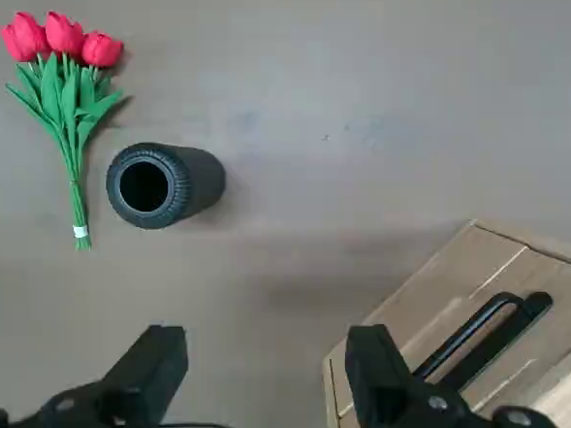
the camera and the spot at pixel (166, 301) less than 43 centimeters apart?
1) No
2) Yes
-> 1)
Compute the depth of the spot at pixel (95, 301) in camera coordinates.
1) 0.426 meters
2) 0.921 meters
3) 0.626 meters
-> 3)
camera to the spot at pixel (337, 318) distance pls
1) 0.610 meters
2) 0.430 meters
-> 1)
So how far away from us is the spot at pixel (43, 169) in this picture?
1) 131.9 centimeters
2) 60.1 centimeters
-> 2)
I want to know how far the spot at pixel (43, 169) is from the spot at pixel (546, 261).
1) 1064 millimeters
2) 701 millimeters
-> 2)
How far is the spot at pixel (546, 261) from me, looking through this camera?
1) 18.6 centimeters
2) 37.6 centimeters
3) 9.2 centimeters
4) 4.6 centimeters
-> 2)
